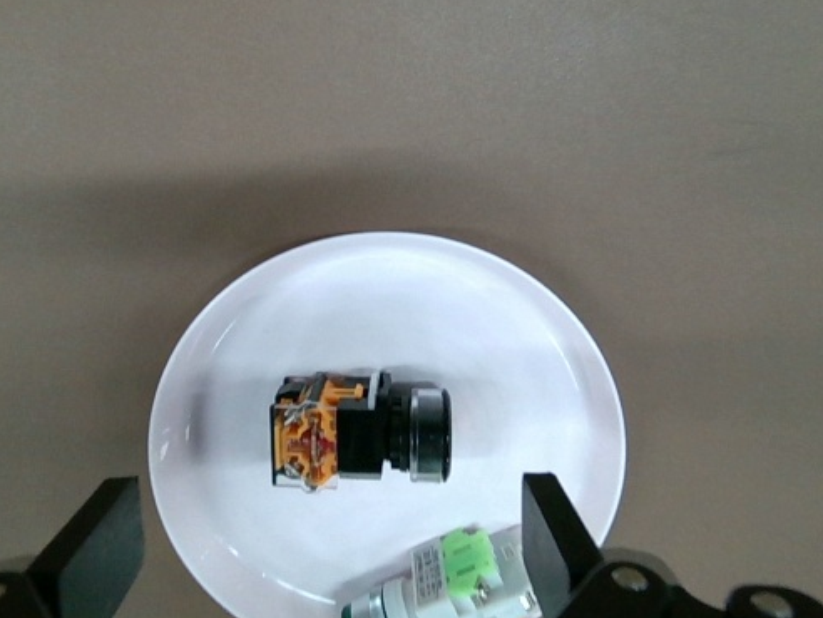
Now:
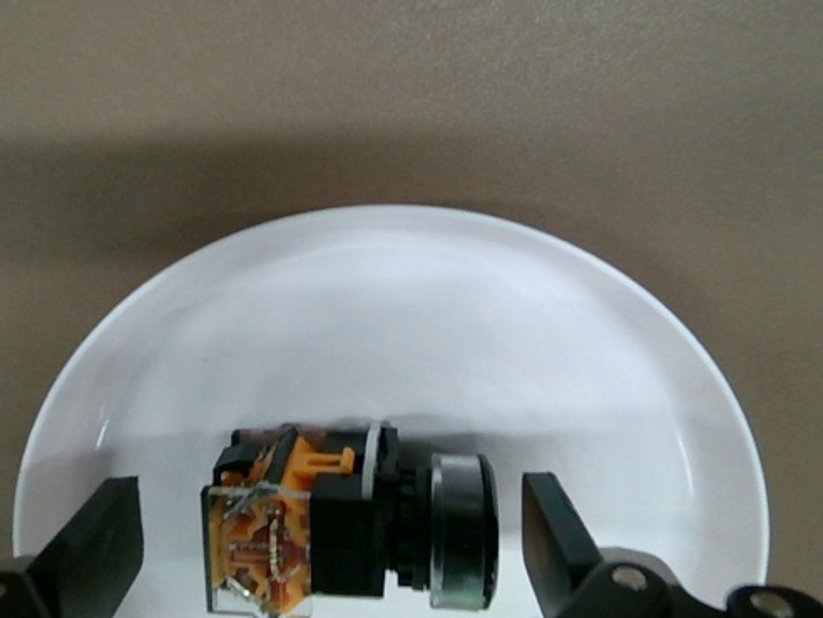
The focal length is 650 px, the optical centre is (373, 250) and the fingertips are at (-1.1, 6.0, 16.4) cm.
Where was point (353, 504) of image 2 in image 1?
[363, 412]
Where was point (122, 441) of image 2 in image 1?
[215, 383]
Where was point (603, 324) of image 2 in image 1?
[519, 305]
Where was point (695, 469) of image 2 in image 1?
[581, 389]
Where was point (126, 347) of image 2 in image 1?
[216, 323]
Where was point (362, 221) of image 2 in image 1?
[366, 241]
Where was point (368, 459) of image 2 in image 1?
[372, 390]
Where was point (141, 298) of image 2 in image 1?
[230, 291]
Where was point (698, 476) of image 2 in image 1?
[583, 393]
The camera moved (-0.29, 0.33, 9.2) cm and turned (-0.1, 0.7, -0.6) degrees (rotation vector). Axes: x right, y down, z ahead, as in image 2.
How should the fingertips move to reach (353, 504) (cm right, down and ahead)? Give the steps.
Match in image 1: (363, 412)
Lens distortion: small
Corrected for the turn = (363, 412) rotated by (0.1, -0.7, 0.6) degrees = (353, 411)
Shift in y = 411 - 504 = -93 px
Pixels from centre = 411 - 250 = 161 px
Depth = (focal length * move down - pixels from centre * move ahead) / shift = (650 * 0.33 - 161 * 9.2) / (-93) = (214.5 - 1481.2) / (-93) = -1266.7 / (-93) = 13.6 cm
Right of the camera = (x - centre x) * depth / focal length = (353 - 373) * 13.6 / 650 = -0.4 cm
Down from the camera = (y - centre y) * depth / focal length = (504 - 250) * 13.6 / 650 = 5.3 cm
Offset = (right, down, depth) - fingertips = (-0.4, 5.3, 13.6) - (-1.1, 6.0, 16.4) = (0.7, -0.7, -2.8) cm
Would closing now pinch that exact spot? maybe
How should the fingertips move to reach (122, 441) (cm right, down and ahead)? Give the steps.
Match in image 1: (215, 383)
Lens distortion: small
Corrected for the turn = (215, 383) rotated by (0.1, -0.7, 0.6) degrees = (205, 381)
Shift in x = 205 - 122 = 83 px
Pixels from centre = 205 - 373 = -168 px
Depth = (focal length * move right - pixels from centre * move ahead) / shift = (650 * (-0.29) - (-168) * 9.2) / 83 = (-188.5 - (-1545.6)) / 83 = 1357.1 / 83 = 16.4 cm
Right of the camera = (x - centre x) * depth / focal length = (122 - 373) * 16.4 / 650 = -6.3 cm
Down from the camera = (y - centre y) * depth / focal length = (441 - 250) * 16.4 / 650 = 4.8 cm
Offset = (right, down, depth) - fingertips = (-6.3, 4.8, 16.4) - (-1.1, 6.0, 16.4) = (-5.2, -1.2, 0.0) cm
Would closing now pinch that exact spot? no
